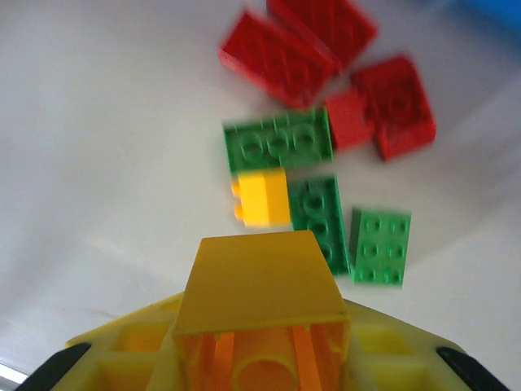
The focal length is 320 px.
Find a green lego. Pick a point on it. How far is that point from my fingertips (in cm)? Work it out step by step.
Where the fingertips would meet: at (263, 310), depth ~ 9.4 cm
Green lego: at (378, 239), depth ~ 19.8 cm
Forward = object depth - fingertip depth = 19.8 - 9.4 = 10.4 cm
Right of the fingertips ~ 7.3 cm
Down from the fingertips ~ -0.6 cm
Total distance = sqrt(forward**2 + right**2 + down**2) = sqrt(10.4**2 + 7.3**2 + (-0.6)**2) = 12.7 cm
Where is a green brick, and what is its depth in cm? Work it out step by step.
Location: (294, 140)
Edge pixels: (227, 150), (329, 134)
Size in pixels = sqrt((329 - 227)**2 + (150 - 134)**2) = 103 px
Real size ~ 6.2 cm
Depth = focal length * real size / size in pixels = 320 * 6.2 / 103 = 19.3 cm
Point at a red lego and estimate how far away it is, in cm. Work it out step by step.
Location: (285, 65)
Edge pixels: (231, 32), (320, 88)
Size in pixels = sqrt((320 - 231)**2 + (88 - 32)**2) = 105 px
Real size ~ 6.1 cm
Depth = focal length * real size / size in pixels = 320 * 6.1 / 105 = 18.6 cm
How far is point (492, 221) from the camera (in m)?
0.217
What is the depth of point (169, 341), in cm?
6.4
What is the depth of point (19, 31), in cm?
20.9
